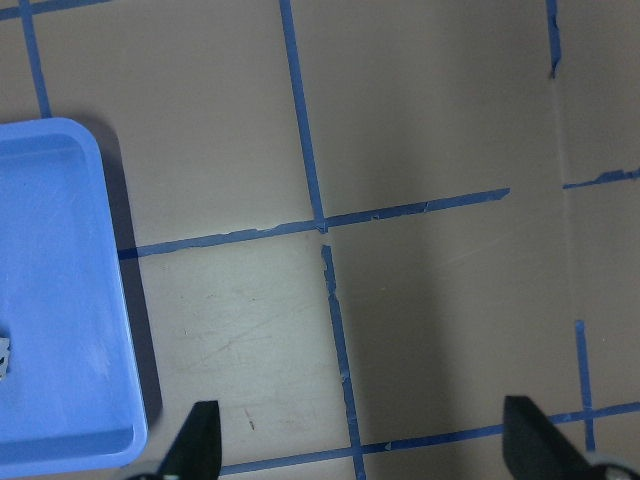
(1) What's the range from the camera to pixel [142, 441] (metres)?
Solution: 0.444m
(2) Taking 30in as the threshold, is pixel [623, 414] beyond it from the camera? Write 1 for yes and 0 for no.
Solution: 0
